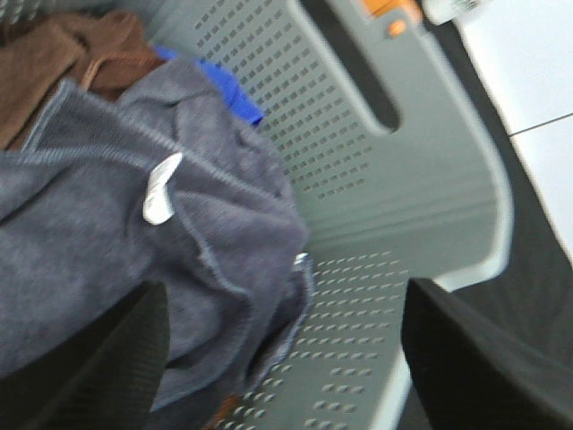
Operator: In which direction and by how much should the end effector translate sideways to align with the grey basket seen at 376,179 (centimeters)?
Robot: My estimate is 7.2 centimeters right.
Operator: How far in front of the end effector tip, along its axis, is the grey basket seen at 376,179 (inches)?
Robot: The grey basket seen at 376,179: 8.3 inches.
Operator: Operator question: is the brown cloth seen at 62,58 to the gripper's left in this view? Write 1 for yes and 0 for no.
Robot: 1
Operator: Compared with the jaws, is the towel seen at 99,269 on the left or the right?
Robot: It's left for the towel seen at 99,269.
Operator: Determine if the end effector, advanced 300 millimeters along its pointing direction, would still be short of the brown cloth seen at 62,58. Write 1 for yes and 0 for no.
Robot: 0
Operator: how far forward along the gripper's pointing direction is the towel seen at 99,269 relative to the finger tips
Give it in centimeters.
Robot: That'd be 9.7 centimeters.
